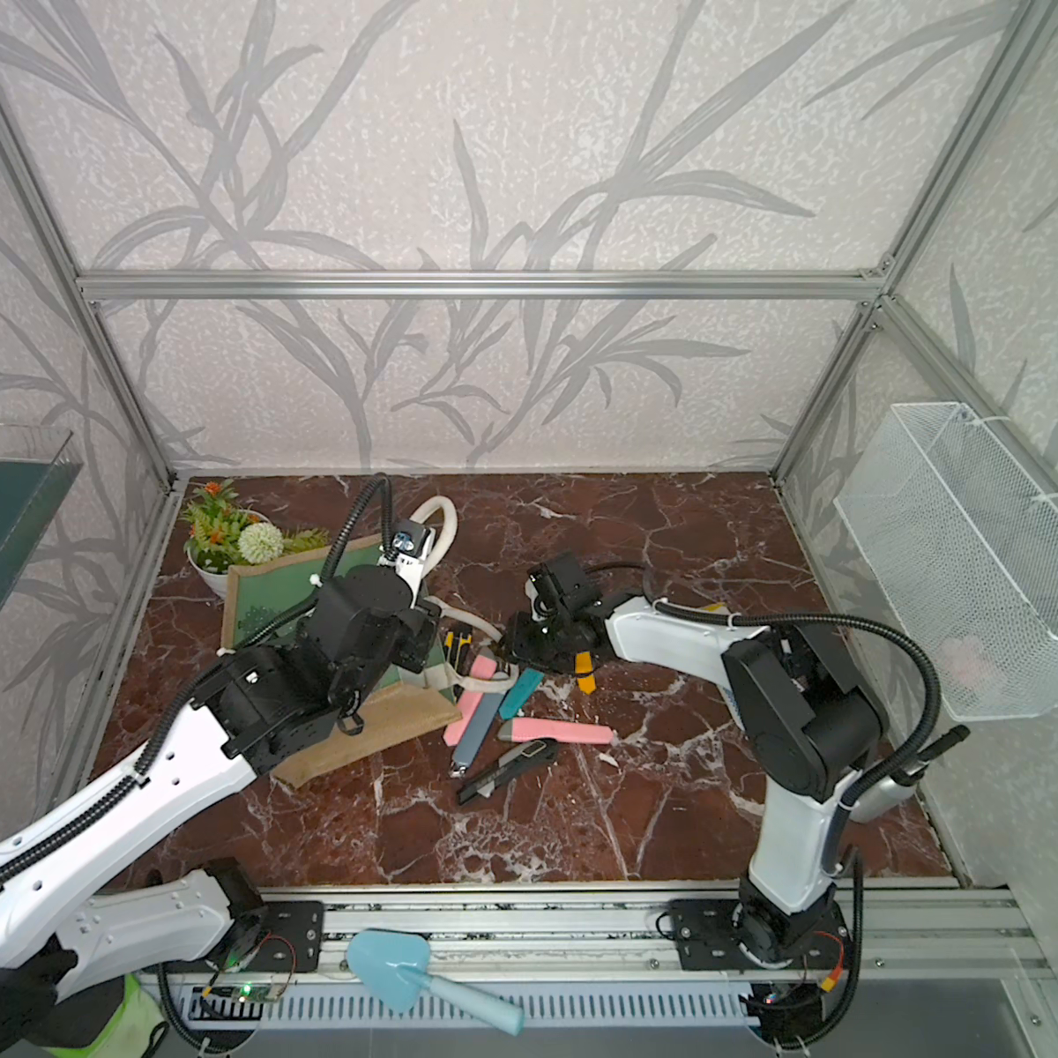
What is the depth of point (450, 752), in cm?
89.1
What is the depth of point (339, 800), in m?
0.854
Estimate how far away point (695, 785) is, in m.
0.868
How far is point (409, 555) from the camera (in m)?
0.582
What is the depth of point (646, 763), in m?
0.886
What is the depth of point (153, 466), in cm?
122.4
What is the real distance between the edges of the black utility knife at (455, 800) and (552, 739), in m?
0.153
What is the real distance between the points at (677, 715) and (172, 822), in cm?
71.3
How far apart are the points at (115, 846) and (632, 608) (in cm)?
51.4
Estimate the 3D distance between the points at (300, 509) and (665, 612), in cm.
73.7
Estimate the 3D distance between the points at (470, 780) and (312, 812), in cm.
20.9
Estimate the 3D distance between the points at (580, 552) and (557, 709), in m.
0.295
